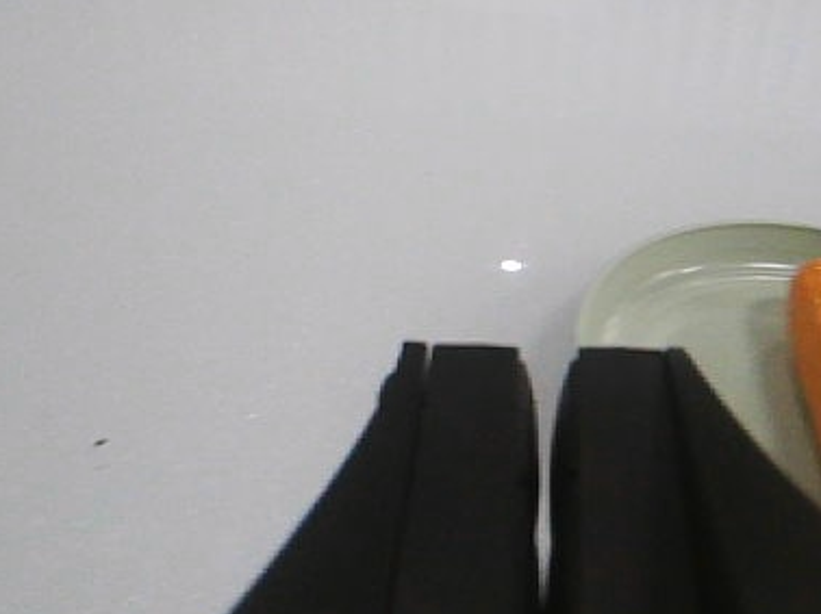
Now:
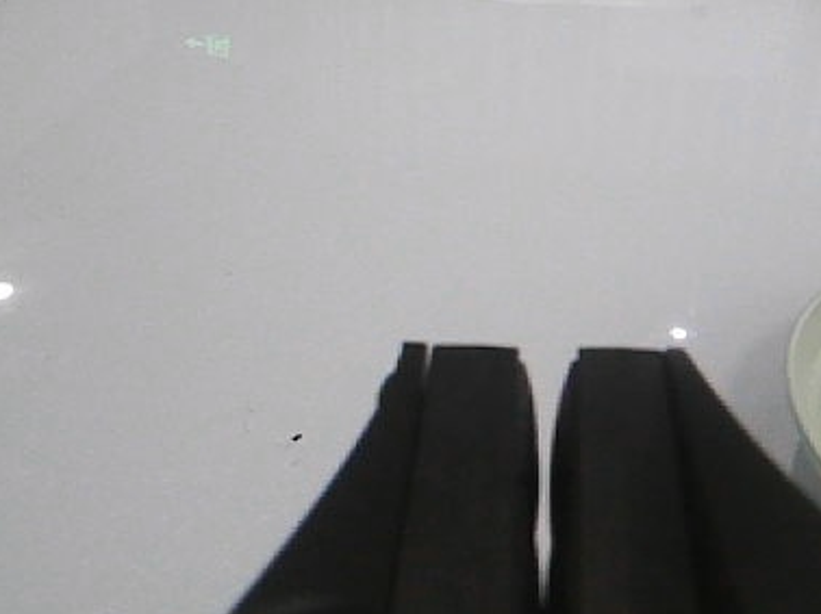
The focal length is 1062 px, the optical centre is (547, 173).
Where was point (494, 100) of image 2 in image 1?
[289, 75]
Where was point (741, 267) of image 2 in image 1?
[538, 240]
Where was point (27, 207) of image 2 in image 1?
out of view
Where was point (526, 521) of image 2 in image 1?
on the gripper
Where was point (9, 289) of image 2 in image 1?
out of view
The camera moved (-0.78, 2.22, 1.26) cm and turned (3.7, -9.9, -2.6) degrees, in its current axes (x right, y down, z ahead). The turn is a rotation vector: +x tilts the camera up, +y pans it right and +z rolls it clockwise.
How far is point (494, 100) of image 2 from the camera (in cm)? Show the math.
In image 1: (289, 75)
Lens distortion: small
Corrected for the turn = (289, 75) rotated by (-3.7, 9.9, 2.6) degrees = (481, 138)
Parallax in y = 138 − 100 = 38 px
Pixels from centre = 138 − 173 = -35 px
Depth = (focal length × move down − pixels from centre × move ahead) ÷ parallax = (1062 × 2.22 − (-35) × 1.26) ÷ 38 = (2357.64 − (-44.1)) ÷ 38 = 2401.74 ÷ 38 = 63.2 cm
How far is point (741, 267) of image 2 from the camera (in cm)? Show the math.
In image 1: (538, 240)
Lens distortion: small
Corrected for the turn = (538, 240) rotated by (-3.7, 9.9, 2.6) degrees = (719, 314)
Parallax in y = 314 − 267 = 47 px
Pixels from centre = 314 − 173 = 141 px
Depth = (focal length × move down − pixels from centre × move ahead) ÷ parallax = (1062 × 2.22 − 141 × 1.26) ÷ 47 = (2357.64 − 177.66) ÷ 47 = 2179.98 ÷ 47 = 46.4 cm
